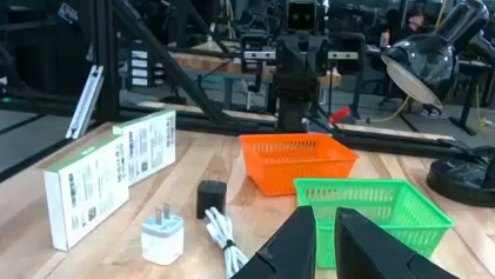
If you scatter-plot the objects' pixel coordinates on matplotlib's default y-up axes without inverting them, which of the white charger block at pixel (x=162, y=233) or the black adapter-like block at pixel (x=212, y=188) is plotted lower?
the black adapter-like block

Reading the picture downward from its upper edge, which comes last, the white charger block at pixel (x=162, y=233) or the black adapter-like block at pixel (x=212, y=188)?
the white charger block

Which side edge of the image, right or left, would the white charger block at pixel (x=162, y=233) reach if pushed sideways along the longest route out?
right

